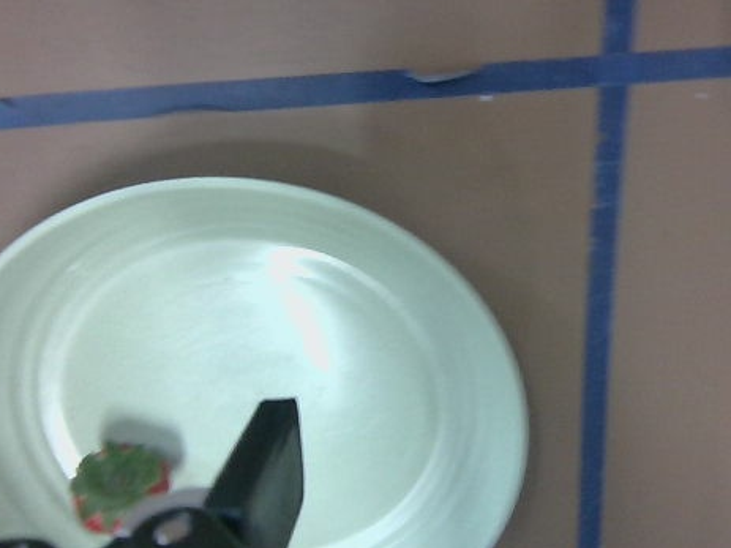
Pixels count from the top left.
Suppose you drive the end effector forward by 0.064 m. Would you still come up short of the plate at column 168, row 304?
Yes
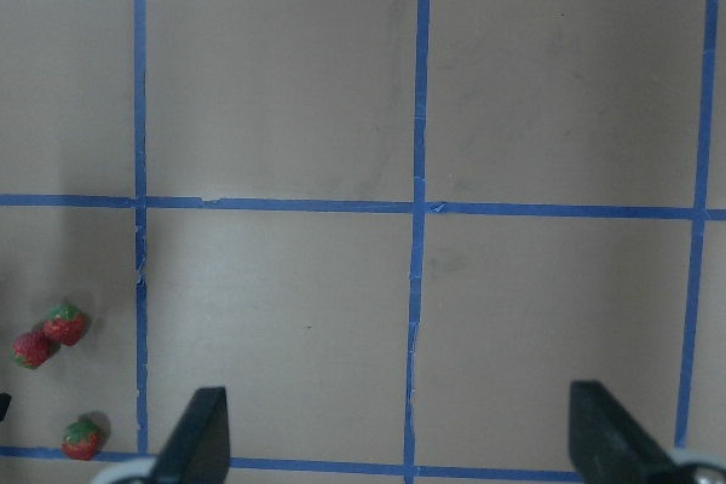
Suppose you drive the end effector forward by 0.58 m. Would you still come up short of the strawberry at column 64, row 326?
No
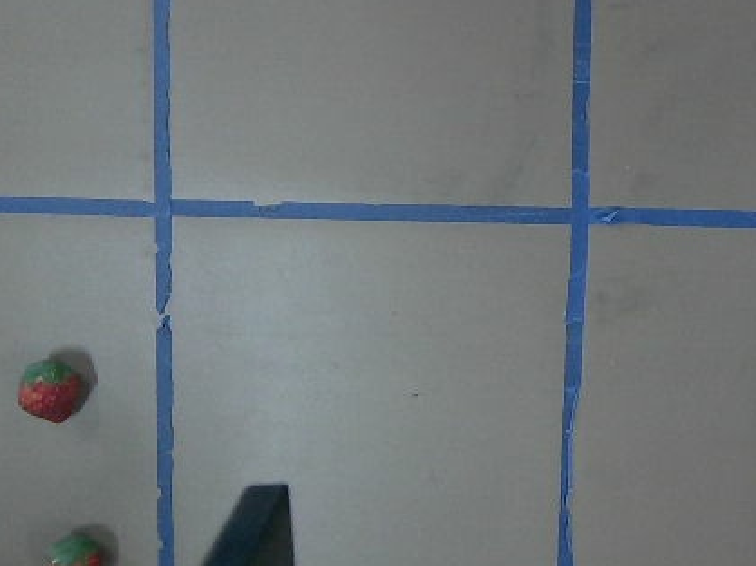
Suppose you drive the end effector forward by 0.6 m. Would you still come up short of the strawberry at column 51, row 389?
No
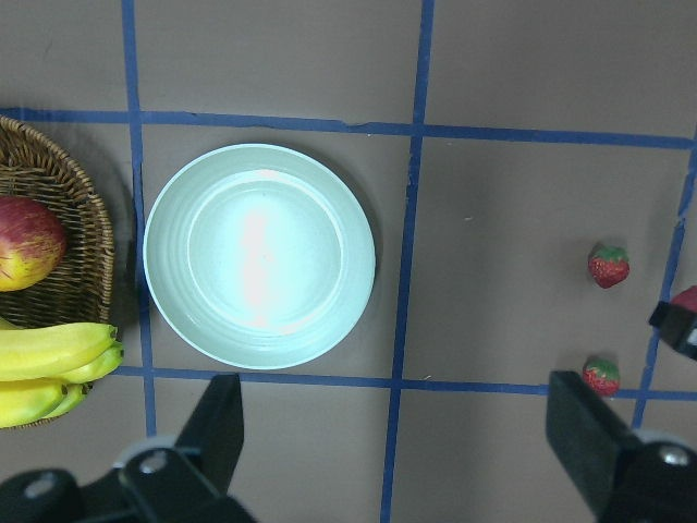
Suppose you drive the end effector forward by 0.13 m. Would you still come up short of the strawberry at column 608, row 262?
Yes
